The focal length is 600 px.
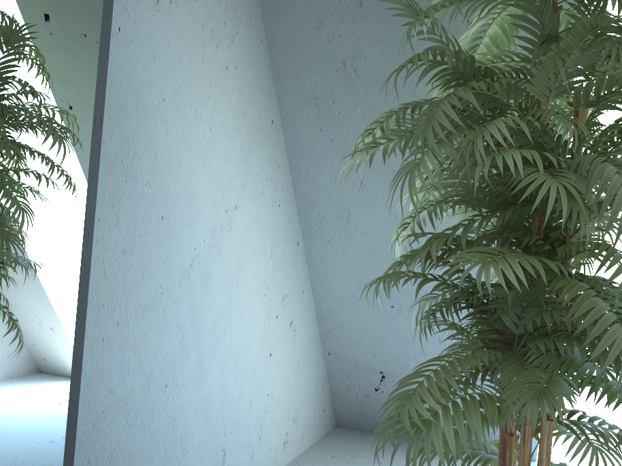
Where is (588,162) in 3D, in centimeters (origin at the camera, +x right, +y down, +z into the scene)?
(52, -13, 113)

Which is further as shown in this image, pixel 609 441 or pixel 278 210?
pixel 278 210

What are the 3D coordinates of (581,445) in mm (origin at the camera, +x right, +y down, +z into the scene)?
(809, 635, 1789)

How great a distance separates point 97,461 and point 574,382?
1.19 m

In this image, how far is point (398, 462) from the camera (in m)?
3.00

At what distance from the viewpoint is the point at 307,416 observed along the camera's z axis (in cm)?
308

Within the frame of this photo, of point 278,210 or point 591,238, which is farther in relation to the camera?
point 278,210

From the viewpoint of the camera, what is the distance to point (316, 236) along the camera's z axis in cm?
282

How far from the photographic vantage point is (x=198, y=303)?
6.56 ft

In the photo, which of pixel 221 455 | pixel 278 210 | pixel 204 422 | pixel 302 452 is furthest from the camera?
pixel 302 452

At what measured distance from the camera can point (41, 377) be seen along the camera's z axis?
1.39 m

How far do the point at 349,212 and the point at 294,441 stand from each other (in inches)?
45.7

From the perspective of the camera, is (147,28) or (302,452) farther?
(302,452)

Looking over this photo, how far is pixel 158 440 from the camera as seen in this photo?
1.82 metres

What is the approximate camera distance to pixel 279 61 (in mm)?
2389

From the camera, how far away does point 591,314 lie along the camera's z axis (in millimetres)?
1076

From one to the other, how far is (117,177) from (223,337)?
819mm

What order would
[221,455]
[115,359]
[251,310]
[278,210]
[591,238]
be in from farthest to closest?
[278,210], [251,310], [221,455], [115,359], [591,238]

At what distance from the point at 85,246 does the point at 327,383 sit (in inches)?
84.1

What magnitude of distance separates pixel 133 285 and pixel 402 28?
1.30m

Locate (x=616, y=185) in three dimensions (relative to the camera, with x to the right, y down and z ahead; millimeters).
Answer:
(524, -82, 1032)

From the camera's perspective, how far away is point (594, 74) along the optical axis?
59.2 inches

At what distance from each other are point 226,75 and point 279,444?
65.2 inches
